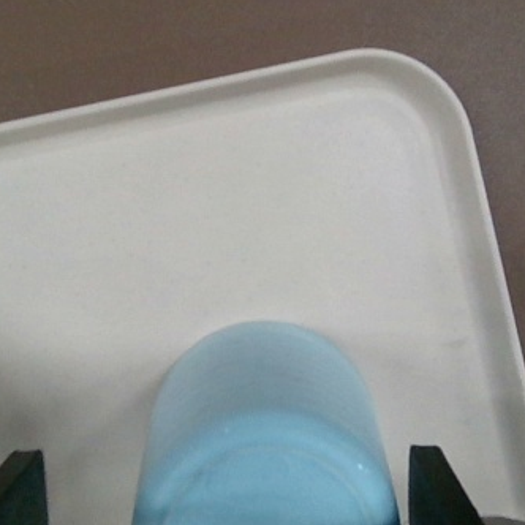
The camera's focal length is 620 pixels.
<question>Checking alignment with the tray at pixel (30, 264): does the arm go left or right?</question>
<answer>Left</answer>
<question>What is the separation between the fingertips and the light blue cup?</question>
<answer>0.048 m</answer>
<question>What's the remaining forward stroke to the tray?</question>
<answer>0.044 m</answer>
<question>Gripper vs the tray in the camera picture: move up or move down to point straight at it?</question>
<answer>Up</answer>
